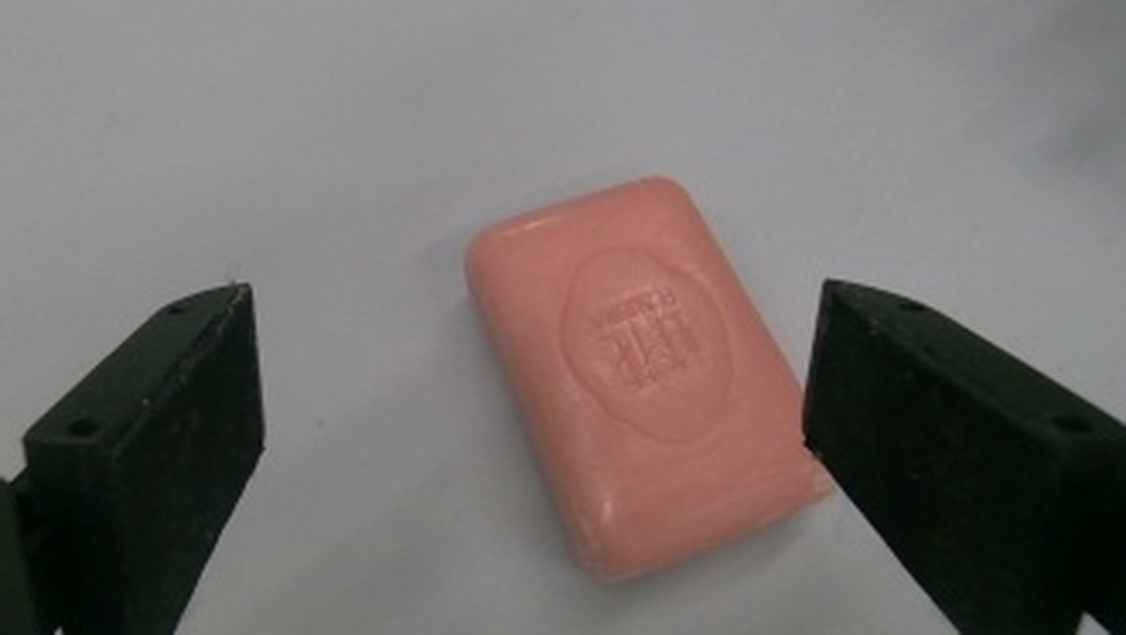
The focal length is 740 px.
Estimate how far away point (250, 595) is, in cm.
15.5
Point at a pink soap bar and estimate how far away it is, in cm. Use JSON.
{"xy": [656, 384], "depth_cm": 14.4}
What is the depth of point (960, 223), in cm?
18.7
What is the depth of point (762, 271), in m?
0.18
